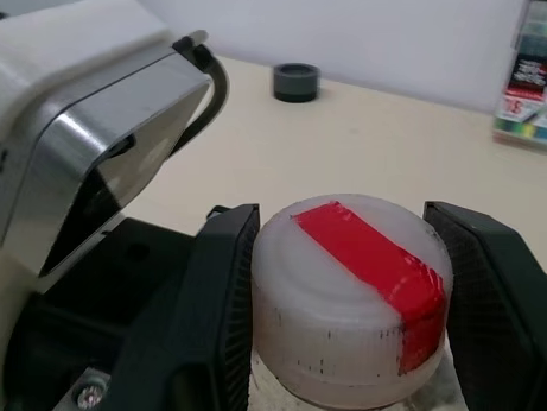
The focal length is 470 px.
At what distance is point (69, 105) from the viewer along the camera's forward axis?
0.080 meters

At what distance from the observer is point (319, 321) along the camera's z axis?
2.95 inches

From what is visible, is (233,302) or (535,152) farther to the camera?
(535,152)

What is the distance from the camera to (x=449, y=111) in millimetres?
604

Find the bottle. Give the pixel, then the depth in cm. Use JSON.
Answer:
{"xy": [349, 301], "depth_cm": 7.6}

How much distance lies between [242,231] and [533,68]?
529 millimetres

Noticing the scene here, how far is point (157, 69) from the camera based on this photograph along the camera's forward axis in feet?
0.320

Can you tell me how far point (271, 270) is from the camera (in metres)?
0.083

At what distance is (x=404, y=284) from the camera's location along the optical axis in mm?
77

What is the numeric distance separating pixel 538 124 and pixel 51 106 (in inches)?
20.89

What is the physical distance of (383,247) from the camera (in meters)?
0.083

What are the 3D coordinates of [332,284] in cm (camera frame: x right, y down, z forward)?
(1.0, 1.3, 7.9)

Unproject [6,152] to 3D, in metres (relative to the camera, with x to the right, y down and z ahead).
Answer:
(-0.045, -0.009, 0.081)

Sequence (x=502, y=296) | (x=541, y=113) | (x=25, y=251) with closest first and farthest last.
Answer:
(x=502, y=296)
(x=25, y=251)
(x=541, y=113)

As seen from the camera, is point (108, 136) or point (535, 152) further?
point (535, 152)

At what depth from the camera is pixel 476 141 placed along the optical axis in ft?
1.730

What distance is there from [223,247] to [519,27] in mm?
562
